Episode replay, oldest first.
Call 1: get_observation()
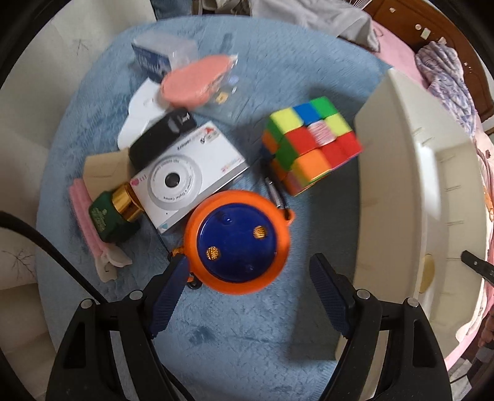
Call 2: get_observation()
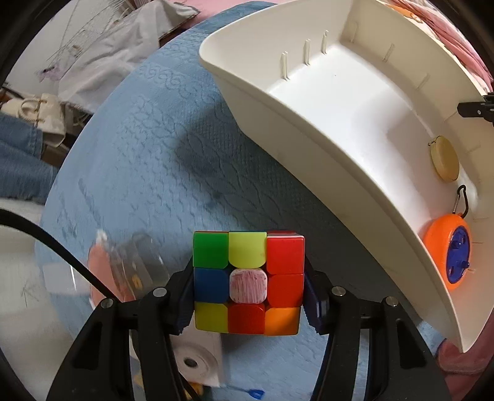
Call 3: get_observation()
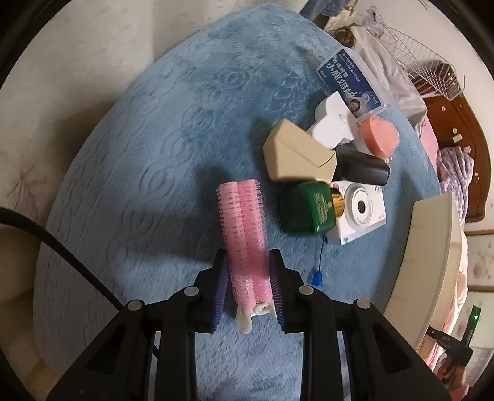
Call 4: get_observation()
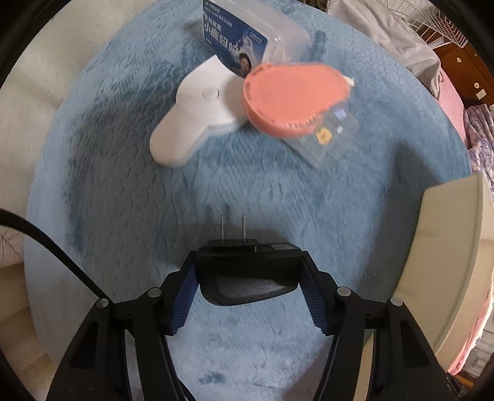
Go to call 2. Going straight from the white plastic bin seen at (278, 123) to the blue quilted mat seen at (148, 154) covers 14.1 cm.
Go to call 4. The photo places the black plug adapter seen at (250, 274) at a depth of 9.8 cm.
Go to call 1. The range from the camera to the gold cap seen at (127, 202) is 12.8 cm.
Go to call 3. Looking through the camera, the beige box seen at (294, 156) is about 13.2 cm away.
